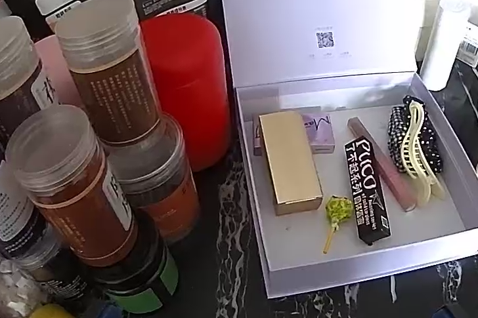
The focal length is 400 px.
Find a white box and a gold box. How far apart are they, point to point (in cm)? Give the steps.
White box: at (316, 36), depth ≈ 44.4 cm
Gold box: at (294, 178), depth ≈ 38.6 cm
Gap in the image plane ≈ 17.1 cm
Depth gap = 44.4 - 38.6 = 5.8 cm
Distance = √(gap in the image plane² + depth gap²) = √(17.1² + 5.8²) = 18.1 cm
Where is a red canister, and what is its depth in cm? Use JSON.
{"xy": [184, 48], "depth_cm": 33.5}
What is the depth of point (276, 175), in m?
0.387
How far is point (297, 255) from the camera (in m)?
0.385
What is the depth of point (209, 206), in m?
0.420
